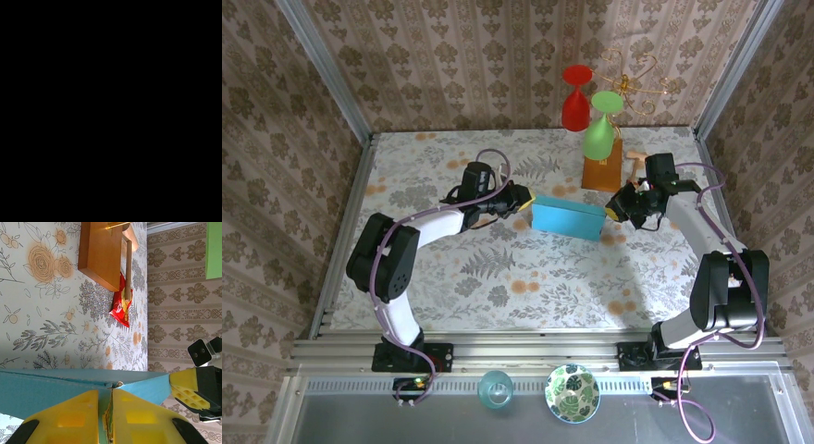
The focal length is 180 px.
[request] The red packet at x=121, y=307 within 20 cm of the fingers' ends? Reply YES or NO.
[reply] NO.
